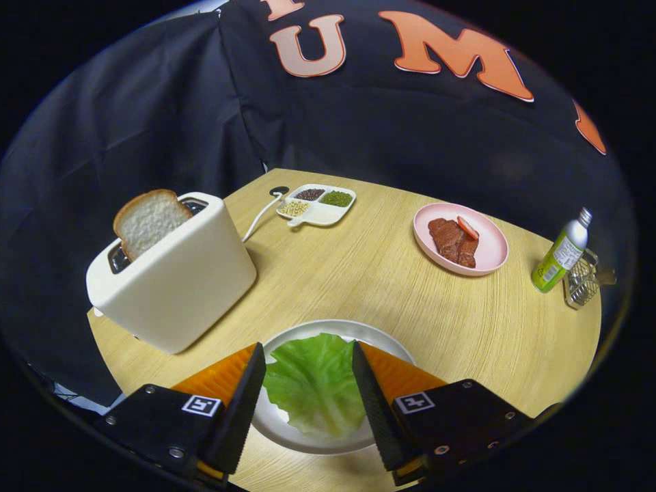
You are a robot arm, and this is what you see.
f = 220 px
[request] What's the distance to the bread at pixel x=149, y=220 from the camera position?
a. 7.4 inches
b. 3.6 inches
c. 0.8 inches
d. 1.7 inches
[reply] a.
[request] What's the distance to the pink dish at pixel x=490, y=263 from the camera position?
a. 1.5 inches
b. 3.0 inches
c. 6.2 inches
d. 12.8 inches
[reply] d.
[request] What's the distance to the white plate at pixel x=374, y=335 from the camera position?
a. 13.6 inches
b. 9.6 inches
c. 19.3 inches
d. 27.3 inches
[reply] b.
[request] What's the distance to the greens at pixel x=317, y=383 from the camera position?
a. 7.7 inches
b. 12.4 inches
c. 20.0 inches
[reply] a.
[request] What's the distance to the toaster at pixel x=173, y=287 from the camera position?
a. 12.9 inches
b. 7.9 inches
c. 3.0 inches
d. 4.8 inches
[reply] b.
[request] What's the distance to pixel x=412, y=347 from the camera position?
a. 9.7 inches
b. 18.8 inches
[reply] a.
